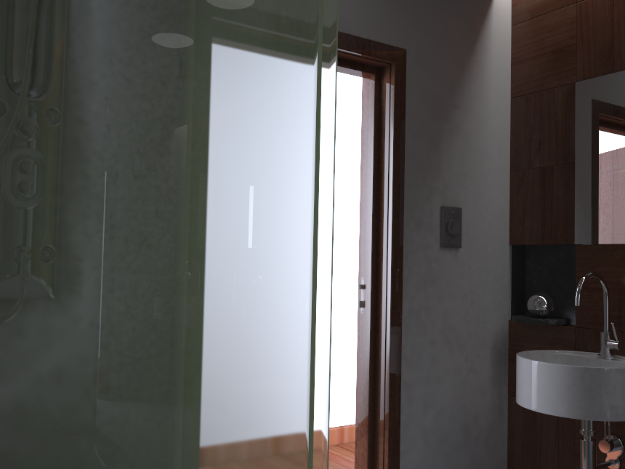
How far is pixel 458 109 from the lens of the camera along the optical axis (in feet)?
8.63

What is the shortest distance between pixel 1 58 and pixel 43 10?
107 millimetres

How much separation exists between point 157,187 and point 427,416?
173 centimetres

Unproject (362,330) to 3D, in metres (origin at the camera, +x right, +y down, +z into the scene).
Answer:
(0.19, 0.37, 2.48)

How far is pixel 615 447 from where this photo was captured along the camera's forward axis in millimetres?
2333

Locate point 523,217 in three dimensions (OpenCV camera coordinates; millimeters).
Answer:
(886, -73, 2732)

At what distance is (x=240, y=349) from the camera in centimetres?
121

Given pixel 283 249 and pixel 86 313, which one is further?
pixel 283 249

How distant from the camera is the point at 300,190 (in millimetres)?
1291

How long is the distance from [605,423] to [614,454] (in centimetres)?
11

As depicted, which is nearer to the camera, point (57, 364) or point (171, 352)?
point (57, 364)

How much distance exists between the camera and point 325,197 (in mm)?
1325

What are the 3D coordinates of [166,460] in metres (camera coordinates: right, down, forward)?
(-0.25, 0.39, 1.12)

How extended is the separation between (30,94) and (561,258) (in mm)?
2277

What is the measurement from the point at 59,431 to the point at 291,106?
72 cm

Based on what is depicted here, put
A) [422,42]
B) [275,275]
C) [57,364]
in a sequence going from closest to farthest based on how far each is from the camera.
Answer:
[57,364] < [275,275] < [422,42]

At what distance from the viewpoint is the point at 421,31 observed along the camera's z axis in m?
2.52

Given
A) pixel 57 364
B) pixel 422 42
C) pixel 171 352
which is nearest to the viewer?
pixel 57 364

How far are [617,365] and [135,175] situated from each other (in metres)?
1.90

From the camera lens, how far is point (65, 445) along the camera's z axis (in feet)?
3.36

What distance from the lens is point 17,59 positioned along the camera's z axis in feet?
3.27

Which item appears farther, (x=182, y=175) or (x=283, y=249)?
(x=283, y=249)

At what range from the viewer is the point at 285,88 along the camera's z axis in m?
1.28
